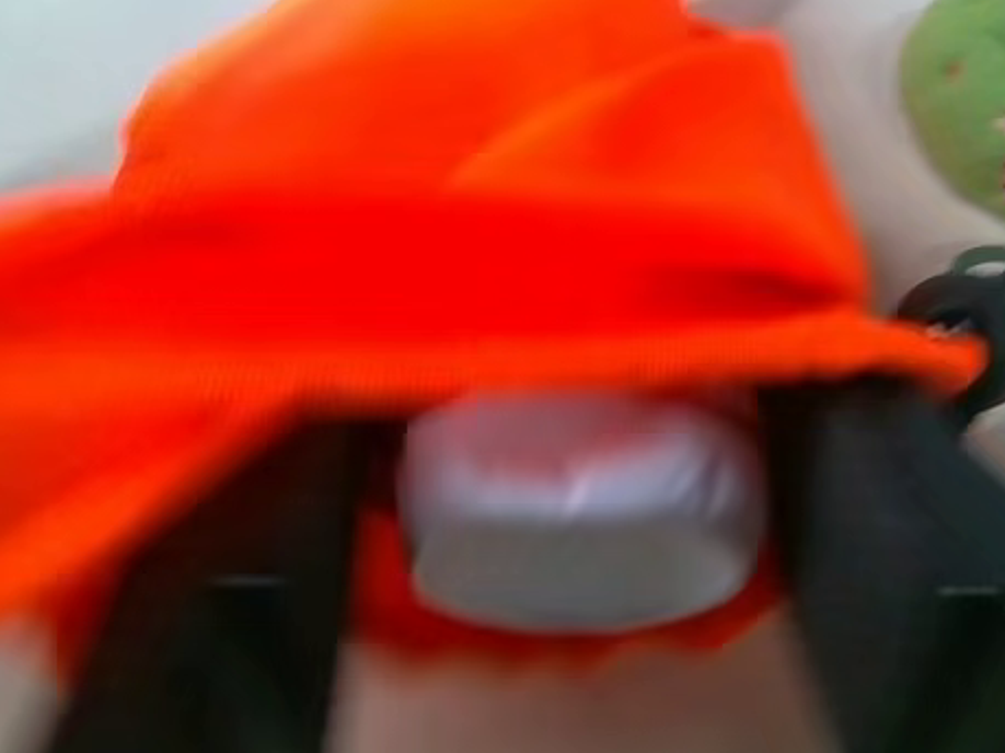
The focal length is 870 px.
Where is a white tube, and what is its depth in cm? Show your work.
Pixel: (581, 504)
Endpoints: (399, 514), (765, 514)
Apparent size = 765 − 399 = 366 px
True size ≈ 3.2 cm
Depth = focal length × true size ÷ apparent size = 870 × 3.2 ÷ 366 = 7.6 cm
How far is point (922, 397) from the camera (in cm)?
7.1
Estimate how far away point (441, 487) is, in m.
0.074
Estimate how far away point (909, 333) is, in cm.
7.4
